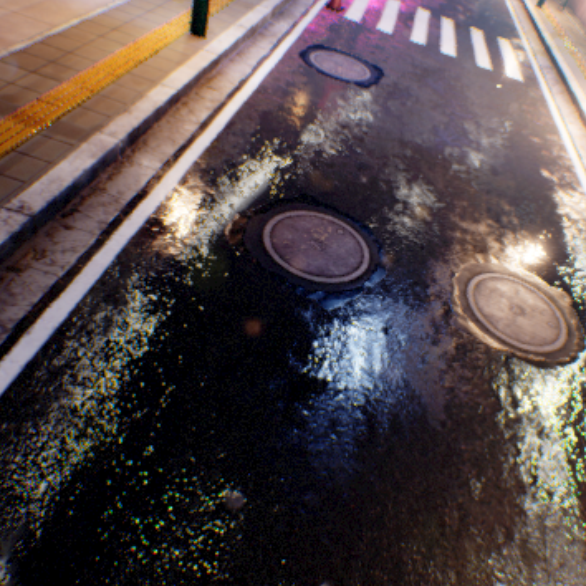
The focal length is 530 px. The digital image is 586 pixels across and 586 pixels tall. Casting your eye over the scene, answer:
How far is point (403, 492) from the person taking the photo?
344cm

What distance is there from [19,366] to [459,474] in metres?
2.94

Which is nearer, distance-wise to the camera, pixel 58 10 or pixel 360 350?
pixel 360 350

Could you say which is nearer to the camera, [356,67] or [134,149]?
[134,149]

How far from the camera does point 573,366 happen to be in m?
4.63

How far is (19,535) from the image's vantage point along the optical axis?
2.88 m

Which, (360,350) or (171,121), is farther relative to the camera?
(171,121)

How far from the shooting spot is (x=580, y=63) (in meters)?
12.4

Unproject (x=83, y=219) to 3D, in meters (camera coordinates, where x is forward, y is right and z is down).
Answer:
(4.59, -1.71, -0.63)

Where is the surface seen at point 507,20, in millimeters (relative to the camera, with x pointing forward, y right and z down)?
(14933, 6512, -8263)

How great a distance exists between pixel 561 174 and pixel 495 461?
5.64 meters

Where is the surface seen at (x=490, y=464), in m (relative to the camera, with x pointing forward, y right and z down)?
(3.72, 1.42, 1.21)

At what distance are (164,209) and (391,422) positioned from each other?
277 centimetres

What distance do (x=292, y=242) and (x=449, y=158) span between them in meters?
3.37

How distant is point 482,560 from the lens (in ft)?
10.6

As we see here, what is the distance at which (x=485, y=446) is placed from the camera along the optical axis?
12.5 feet

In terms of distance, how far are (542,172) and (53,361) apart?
6946 mm

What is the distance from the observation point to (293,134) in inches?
258

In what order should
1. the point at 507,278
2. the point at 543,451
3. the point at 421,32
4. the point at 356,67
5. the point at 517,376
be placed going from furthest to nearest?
the point at 421,32
the point at 356,67
the point at 507,278
the point at 517,376
the point at 543,451

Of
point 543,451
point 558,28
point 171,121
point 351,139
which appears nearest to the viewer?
point 543,451

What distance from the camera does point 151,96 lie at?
5945mm

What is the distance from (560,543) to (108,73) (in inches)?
245

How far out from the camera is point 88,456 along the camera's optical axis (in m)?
3.22
